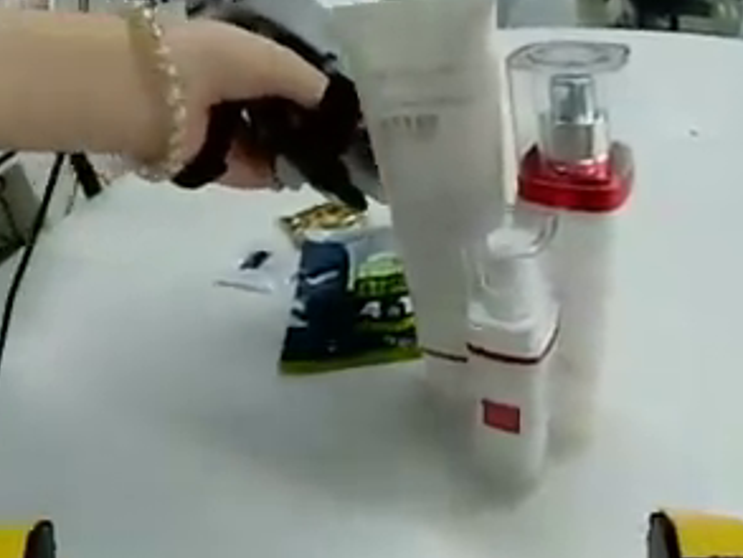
Operator: Please work out how wide the short white bottle at [513, 323] is.
Robot: Around 26 mm.
Operator: Estimate how far from the lens the red label is.
Robot: Around 185 mm.
